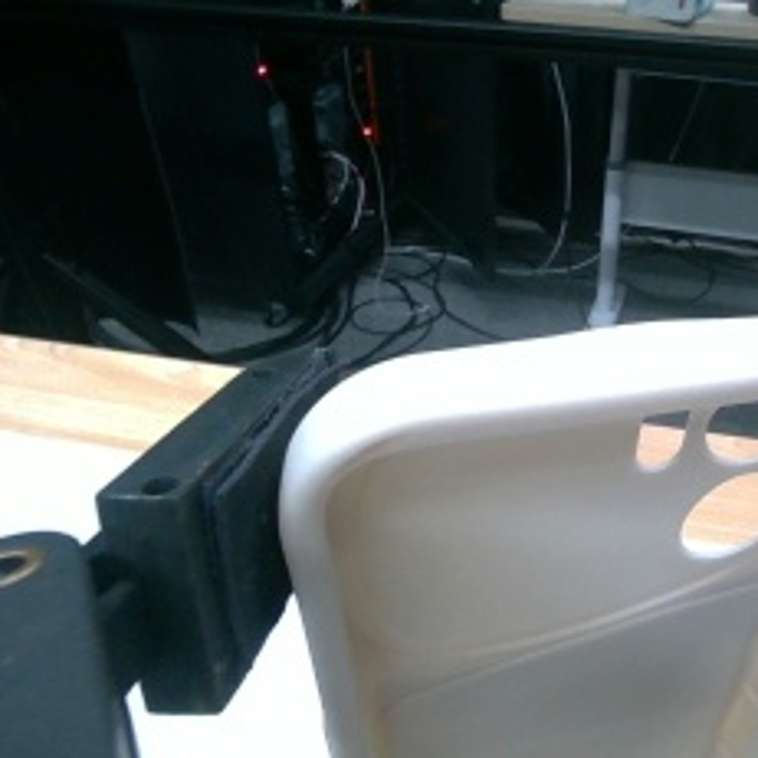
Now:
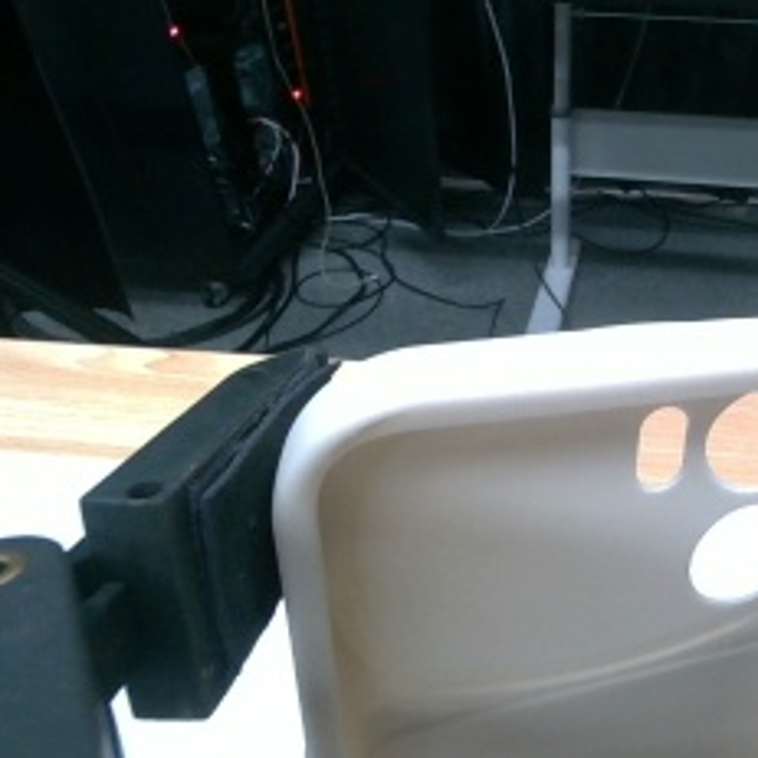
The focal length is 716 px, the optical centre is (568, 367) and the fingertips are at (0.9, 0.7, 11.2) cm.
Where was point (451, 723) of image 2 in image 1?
[456, 681]
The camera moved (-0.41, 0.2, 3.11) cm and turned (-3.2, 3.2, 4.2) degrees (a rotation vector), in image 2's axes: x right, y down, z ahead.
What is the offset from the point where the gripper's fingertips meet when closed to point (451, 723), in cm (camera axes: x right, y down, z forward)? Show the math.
Same point in image 1: (456, 681)
Lens distortion: small
With the camera's turn undone = (456, 681) rotated by (3.2, -3.2, -4.2) degrees = (439, 646)
Shift in y = 646 - 723 = -77 px
Pixels from centre = 646 - 367 = 279 px
Depth = (focal length × move down - pixels from centre × move ahead) / shift = (716 × 0.2 - 279 × 3.11) / (-77) = (143.2 - 867.69) / (-77) = -724.49 / (-77) = 9.4 cm
Right of the camera = (x - centre x) × depth / focal length = (451 - 568) × 9.4 / 716 = -1.5 cm
Down from the camera = (y - centre y) × depth / focal length = (723 - 367) × 9.4 / 716 = 4.7 cm
From the fingertips = (right, down, depth) - fingertips = (-1.5, 4.7, 9.4) - (0.9, 0.7, 11.2) = (-2.4, 4.0, -1.8) cm
Would the fingertips close on that exact spot? no
